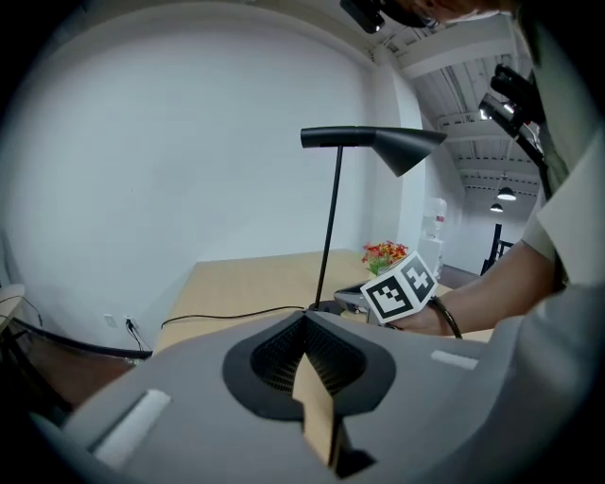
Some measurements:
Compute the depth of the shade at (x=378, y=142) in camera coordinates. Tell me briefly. 21.9 cm, roughly.
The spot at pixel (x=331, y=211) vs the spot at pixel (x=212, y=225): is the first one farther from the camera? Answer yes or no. no
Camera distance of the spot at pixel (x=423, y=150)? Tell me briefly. Depth: 17.4 cm.
